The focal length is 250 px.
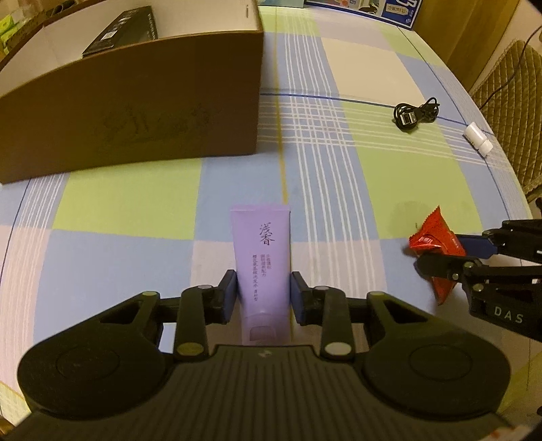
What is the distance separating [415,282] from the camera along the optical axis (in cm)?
17.7

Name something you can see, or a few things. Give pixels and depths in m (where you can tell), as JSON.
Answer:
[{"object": "packet", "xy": [435, 241], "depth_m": 0.161}, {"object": "woven chair", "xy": [515, 101]}, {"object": "brown cardboard box", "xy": [135, 101], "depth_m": 0.148}, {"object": "purple tube", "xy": [261, 251], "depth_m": 0.137}]

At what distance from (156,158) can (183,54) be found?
111 millimetres

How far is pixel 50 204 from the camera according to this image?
187mm

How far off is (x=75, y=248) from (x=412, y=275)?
0.287m

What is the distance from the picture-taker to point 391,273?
0.590 feet

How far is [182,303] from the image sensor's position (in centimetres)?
8.4

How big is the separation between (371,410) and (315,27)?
50.3cm

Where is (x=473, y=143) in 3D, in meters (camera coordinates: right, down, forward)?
(0.293, -0.100, 0.254)

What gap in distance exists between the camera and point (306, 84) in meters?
0.274

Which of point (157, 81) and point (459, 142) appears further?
point (459, 142)

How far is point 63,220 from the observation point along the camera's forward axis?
0.182 metres

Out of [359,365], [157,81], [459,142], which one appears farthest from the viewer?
[459,142]

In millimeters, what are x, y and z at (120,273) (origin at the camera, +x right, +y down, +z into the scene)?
(-111, 45, 167)

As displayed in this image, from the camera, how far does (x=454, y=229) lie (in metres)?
0.200

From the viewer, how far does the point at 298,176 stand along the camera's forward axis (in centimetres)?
21.5

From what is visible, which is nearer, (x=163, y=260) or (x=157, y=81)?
(x=157, y=81)

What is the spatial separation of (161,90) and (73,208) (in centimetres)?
14.2
